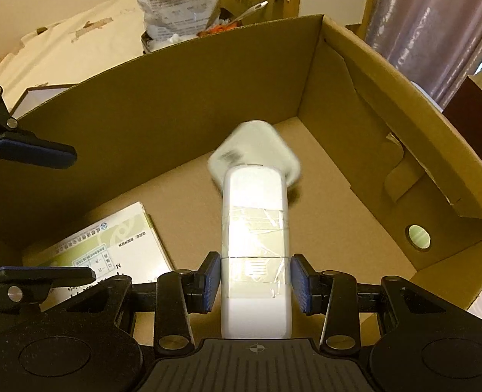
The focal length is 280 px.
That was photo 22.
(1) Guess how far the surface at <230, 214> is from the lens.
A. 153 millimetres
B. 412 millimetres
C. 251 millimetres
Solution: A.
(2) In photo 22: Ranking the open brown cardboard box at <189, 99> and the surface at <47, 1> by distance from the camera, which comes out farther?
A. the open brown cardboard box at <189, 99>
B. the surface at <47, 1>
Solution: B.
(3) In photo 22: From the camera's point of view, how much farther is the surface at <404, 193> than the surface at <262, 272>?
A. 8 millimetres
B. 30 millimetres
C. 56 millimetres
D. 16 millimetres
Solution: C.
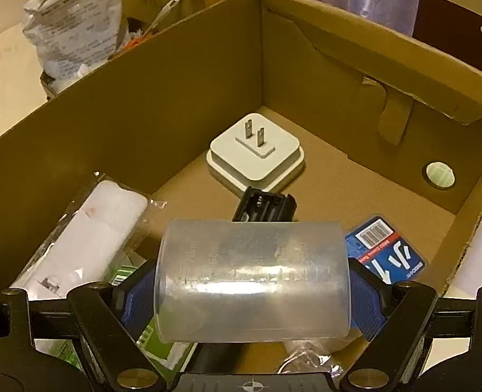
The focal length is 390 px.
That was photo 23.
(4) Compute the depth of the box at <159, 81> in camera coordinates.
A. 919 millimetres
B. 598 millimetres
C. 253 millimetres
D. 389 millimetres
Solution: C.
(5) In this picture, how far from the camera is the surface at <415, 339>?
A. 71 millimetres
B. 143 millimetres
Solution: A.
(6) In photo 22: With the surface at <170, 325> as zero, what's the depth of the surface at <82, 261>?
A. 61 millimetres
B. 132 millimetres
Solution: B.
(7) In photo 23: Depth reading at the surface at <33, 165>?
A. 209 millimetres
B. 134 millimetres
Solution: A.
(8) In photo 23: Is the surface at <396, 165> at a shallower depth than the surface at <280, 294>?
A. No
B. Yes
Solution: A.
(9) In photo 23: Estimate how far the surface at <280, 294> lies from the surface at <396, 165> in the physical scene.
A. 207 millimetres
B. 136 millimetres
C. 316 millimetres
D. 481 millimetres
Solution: A.
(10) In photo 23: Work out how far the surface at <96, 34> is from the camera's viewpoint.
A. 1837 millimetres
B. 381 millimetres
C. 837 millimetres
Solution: C.
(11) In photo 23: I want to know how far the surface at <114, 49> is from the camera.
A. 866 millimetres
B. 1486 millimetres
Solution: A.
